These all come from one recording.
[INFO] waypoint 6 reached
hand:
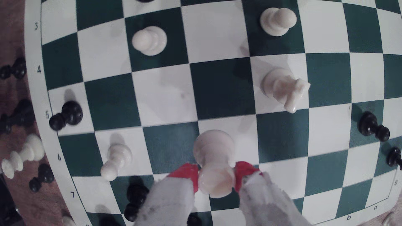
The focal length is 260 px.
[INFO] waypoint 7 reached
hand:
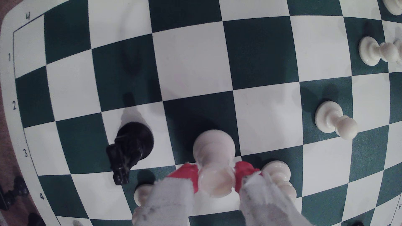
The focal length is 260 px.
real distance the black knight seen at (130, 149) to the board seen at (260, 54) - 8 centimetres
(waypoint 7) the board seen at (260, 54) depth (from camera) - 13 centimetres
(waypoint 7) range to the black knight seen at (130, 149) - 12 centimetres
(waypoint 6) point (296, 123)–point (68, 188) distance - 19 centimetres
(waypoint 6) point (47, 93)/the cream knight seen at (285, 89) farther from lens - point (47, 93)
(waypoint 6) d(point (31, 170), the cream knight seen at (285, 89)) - 23 centimetres
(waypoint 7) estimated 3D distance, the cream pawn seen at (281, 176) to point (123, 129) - 9 centimetres
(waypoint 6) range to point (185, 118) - 17 centimetres
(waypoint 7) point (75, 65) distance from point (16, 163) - 11 centimetres
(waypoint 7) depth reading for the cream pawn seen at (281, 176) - 14 centimetres
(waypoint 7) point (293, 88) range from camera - 14 centimetres
